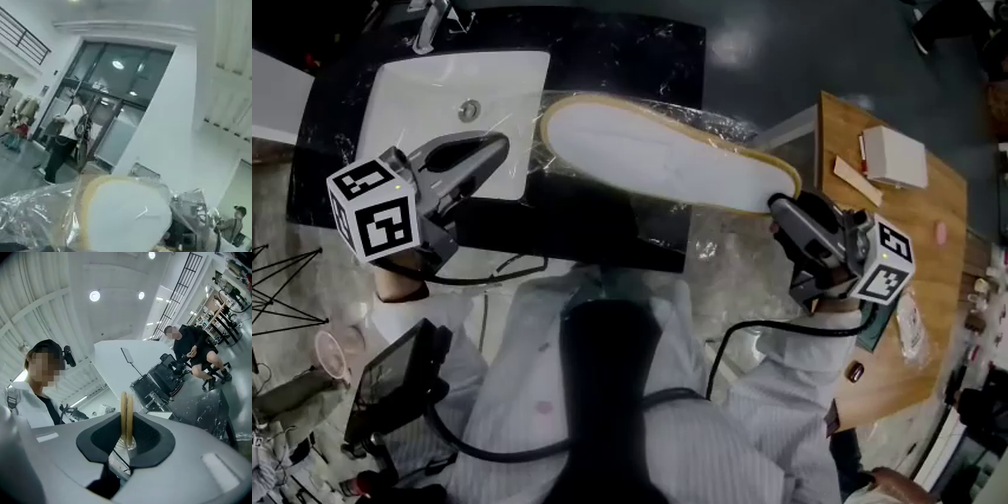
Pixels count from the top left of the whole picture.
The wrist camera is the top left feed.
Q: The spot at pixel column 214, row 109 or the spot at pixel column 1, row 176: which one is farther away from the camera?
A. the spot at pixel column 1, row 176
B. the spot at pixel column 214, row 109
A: B. the spot at pixel column 214, row 109
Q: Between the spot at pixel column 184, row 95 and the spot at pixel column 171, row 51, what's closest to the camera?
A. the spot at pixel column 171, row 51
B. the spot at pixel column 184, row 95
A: B. the spot at pixel column 184, row 95
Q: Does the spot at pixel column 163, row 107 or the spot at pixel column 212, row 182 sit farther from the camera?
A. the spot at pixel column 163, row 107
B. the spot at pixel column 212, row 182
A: A. the spot at pixel column 163, row 107
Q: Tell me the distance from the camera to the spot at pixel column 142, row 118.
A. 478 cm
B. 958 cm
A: A. 478 cm
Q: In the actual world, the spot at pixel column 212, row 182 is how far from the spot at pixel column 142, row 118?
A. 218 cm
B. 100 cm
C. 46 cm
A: A. 218 cm
